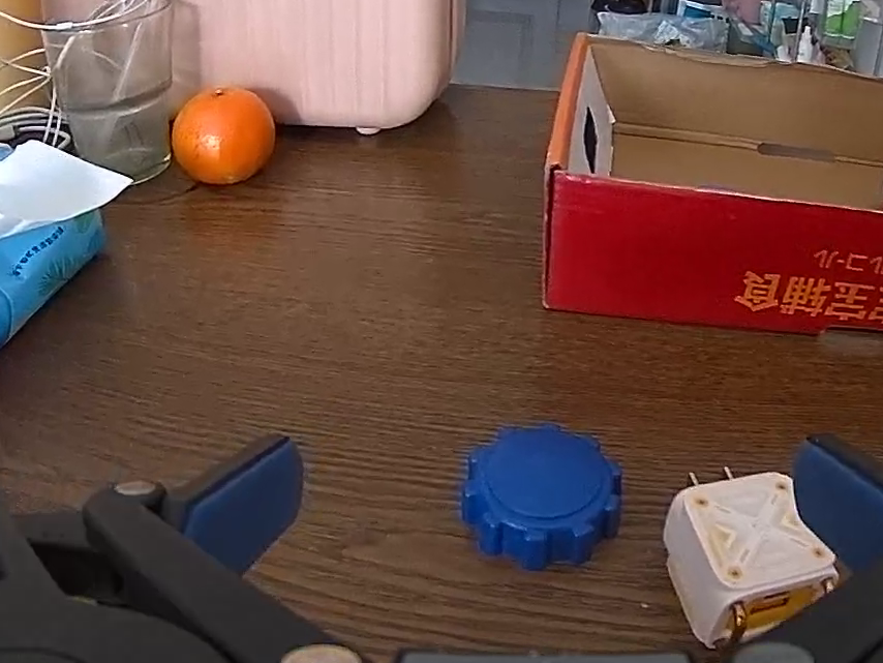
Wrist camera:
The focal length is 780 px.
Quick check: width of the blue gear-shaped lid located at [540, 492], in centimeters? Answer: 5.1 cm
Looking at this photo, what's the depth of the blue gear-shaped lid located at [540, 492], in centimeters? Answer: 24.0 cm
